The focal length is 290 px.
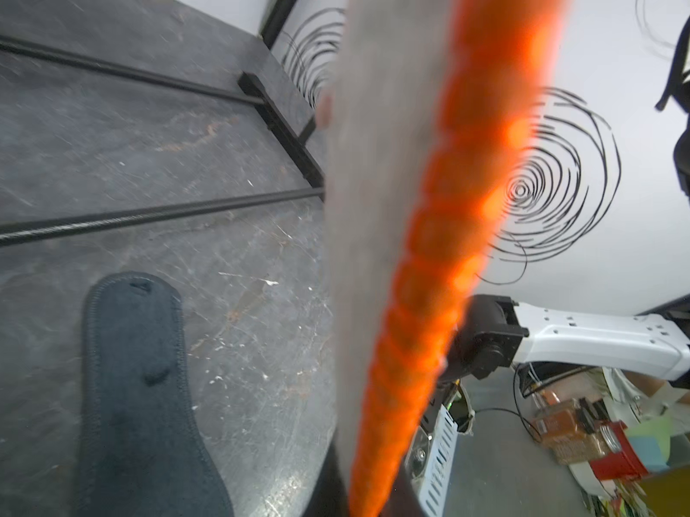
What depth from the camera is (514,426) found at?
535mm

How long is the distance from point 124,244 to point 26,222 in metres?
0.06

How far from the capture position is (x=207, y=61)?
1.614ft

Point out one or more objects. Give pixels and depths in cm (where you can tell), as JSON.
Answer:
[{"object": "grey-blue insole", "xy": [137, 380], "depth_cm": 21.5}, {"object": "mottled red insole", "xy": [441, 225]}]

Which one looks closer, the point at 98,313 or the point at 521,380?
the point at 98,313

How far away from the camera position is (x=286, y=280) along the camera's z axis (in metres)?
0.36

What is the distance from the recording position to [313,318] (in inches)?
13.94

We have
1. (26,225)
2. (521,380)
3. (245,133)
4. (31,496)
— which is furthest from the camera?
(521,380)

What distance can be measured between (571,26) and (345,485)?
72.3 centimetres

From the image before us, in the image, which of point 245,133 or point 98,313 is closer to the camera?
point 98,313

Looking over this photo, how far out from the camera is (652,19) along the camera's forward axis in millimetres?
441

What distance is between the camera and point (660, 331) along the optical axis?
34.1 centimetres

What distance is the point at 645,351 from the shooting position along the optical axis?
339 mm

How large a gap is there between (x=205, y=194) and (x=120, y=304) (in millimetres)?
154

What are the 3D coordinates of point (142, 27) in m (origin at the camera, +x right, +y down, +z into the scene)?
(-0.285, -0.306, 0.428)

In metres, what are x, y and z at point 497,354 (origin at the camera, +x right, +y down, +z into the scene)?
(0.191, 0.113, 0.350)

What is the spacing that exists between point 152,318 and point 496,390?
59.1cm

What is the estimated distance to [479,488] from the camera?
0.38 m
